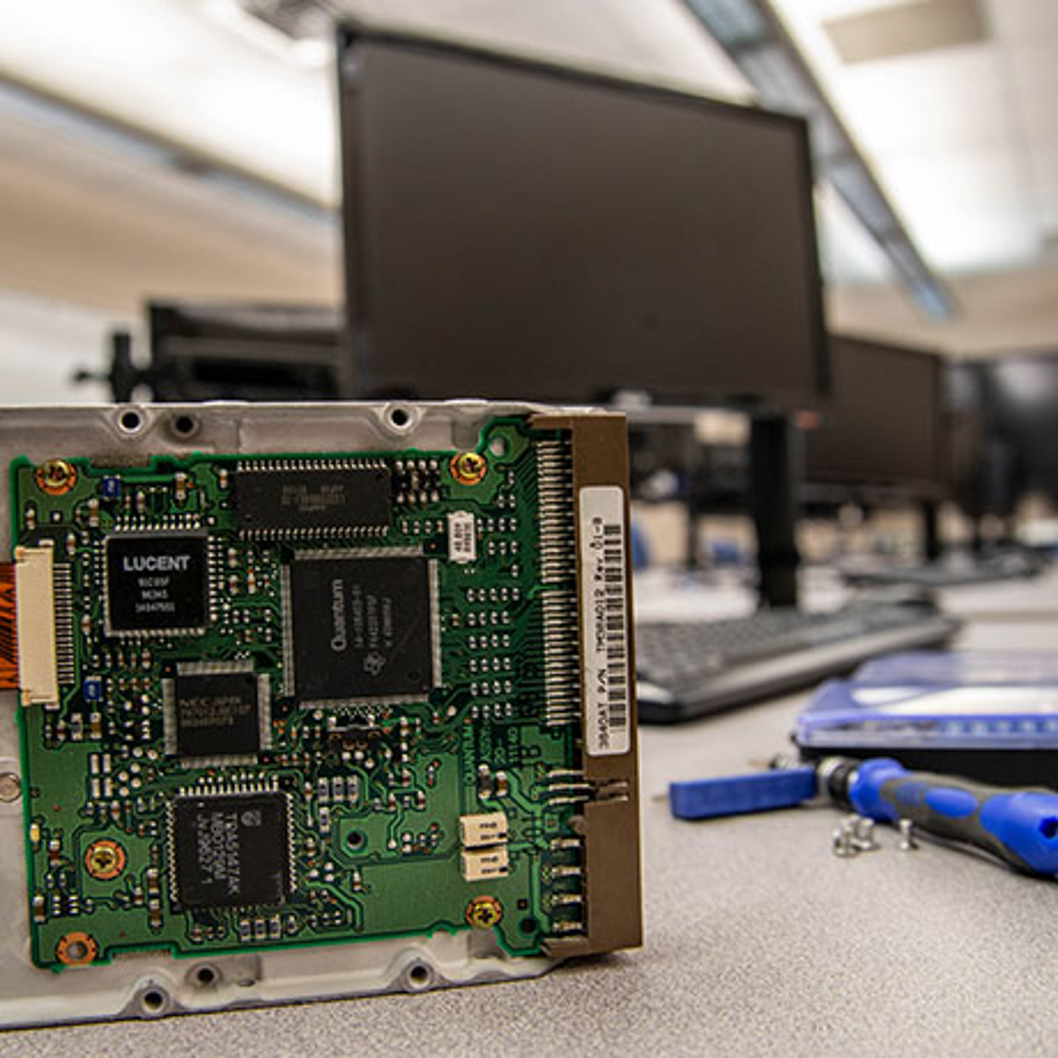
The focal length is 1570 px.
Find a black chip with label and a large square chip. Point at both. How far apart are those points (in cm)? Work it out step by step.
Black chip with label: at (311, 500), depth ≈ 29.0 cm
Large square chip: at (359, 626), depth ≈ 29.0 cm
Difference in the image plane ≈ 2.5 cm
Depth difference = 29.0 - 29.0 = 0.0 cm
Straight-line distance = √(difference in the image plane² + depth difference²) = √(2.5² + 0.0²) = 2.5 cm
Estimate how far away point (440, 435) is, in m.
0.30
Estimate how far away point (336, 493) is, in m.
0.29
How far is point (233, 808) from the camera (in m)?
0.29
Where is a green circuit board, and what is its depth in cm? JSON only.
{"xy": [302, 698], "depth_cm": 29.0}
